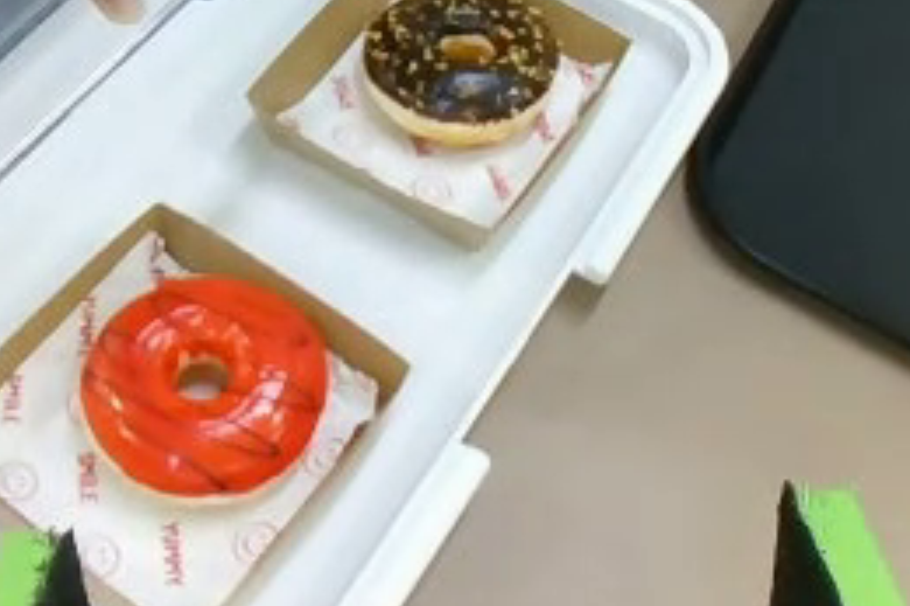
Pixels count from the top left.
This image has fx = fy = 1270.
### Report the point-to-point distance between the red donut seen at <208, 376> and the small brown box seen at <582, 36>.
A. 16cm
B. 26cm
B. 26cm

### Width of the red donut greater than 6cm?
A. No
B. Yes
B. Yes

### Give me the depth of the small brown box seen at <582, 36>.
A. 62cm
B. 22cm
C. 103cm
D. 37cm
A. 62cm

### Along the viewing direction, how far away is the red donut?
A. 70cm
B. 49cm
B. 49cm

